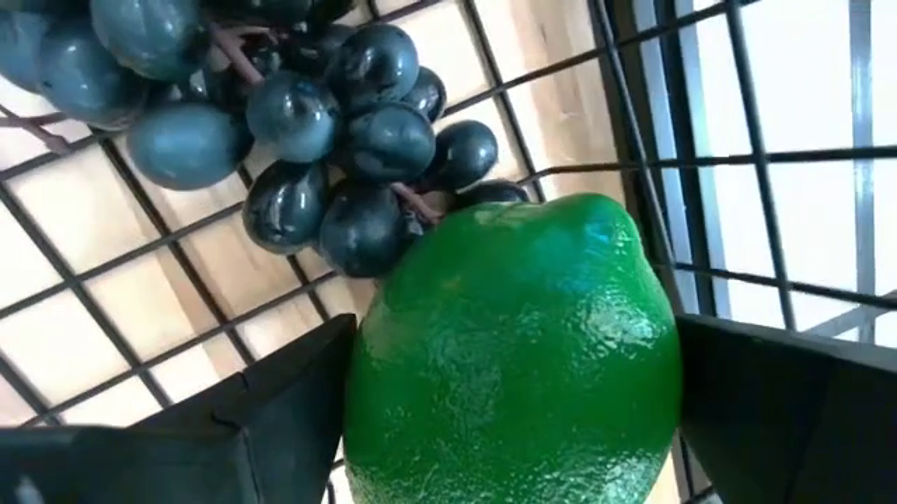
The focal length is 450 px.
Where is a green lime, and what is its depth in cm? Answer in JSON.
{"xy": [512, 349], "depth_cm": 7.1}
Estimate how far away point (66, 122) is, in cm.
10.0
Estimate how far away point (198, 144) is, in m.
0.093
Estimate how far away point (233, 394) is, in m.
0.066
